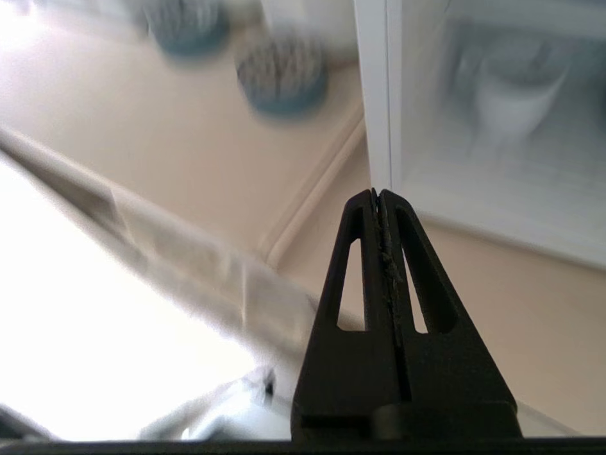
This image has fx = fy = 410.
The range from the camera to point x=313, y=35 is 0.567m.
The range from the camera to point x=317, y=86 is 0.565m.
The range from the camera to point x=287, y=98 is 0.558m.
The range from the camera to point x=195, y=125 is 0.640m.
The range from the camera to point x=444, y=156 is 0.444m.
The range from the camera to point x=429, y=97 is 0.400m.
